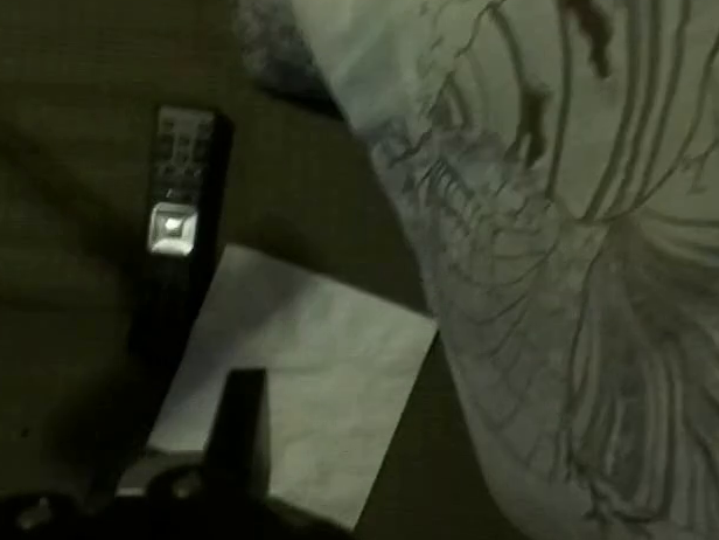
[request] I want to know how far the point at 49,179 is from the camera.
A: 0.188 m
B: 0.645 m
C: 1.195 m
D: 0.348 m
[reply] B
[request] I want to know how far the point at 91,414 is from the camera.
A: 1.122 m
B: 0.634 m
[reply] B
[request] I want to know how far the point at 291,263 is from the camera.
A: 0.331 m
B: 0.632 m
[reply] B
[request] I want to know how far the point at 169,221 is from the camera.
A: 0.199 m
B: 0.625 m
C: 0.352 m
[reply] B
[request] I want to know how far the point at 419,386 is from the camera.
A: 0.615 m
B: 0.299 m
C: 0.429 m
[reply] A
